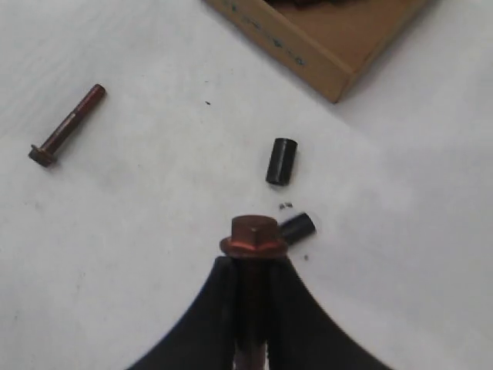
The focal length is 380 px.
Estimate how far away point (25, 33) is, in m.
0.302
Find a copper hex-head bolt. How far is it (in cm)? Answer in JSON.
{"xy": [256, 238], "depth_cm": 10.0}
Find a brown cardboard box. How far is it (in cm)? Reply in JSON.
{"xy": [334, 32], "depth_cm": 30.9}
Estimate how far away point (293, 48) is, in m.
0.270
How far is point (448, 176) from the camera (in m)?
0.291
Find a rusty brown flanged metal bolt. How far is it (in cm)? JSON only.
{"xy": [43, 154], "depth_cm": 27.1}
